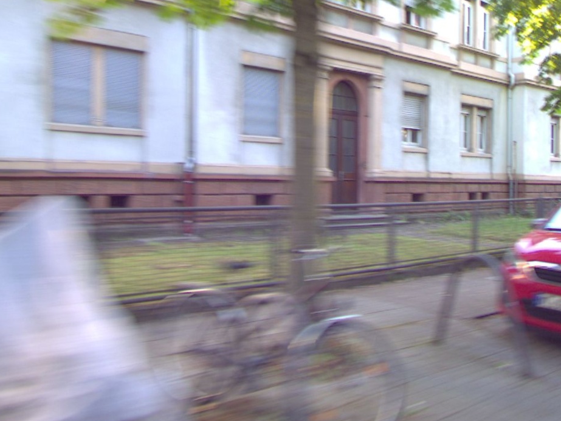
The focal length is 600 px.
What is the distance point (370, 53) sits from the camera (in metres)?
16.3

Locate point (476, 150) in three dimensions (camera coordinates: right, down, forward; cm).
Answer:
(671, -197, 2054)

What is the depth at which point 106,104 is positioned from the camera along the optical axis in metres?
12.0

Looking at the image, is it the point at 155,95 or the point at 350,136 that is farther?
the point at 350,136

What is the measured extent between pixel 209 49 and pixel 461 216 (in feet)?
33.5

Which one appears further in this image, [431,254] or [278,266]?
[431,254]

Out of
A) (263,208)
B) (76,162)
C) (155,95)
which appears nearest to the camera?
(76,162)

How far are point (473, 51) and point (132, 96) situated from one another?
12.8 m

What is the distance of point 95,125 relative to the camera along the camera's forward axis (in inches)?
465

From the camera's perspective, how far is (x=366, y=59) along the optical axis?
16167 millimetres

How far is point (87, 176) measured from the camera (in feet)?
38.2

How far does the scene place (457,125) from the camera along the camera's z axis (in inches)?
777

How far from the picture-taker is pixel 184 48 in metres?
13.0

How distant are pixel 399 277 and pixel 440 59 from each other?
11.6 metres

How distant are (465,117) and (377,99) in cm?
532

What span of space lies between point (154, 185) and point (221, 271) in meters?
5.30

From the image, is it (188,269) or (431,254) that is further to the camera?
(431,254)

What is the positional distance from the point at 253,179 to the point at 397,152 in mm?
5301

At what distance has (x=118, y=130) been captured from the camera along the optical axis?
12133mm

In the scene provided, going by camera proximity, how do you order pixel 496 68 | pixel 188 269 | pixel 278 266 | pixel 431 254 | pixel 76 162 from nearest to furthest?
pixel 188 269 → pixel 278 266 → pixel 431 254 → pixel 76 162 → pixel 496 68

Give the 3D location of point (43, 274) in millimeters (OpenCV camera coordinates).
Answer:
(-2950, 754, 7555)

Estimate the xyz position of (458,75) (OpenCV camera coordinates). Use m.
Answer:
(5.85, -4.28, 19.65)

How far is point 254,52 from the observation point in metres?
13.9
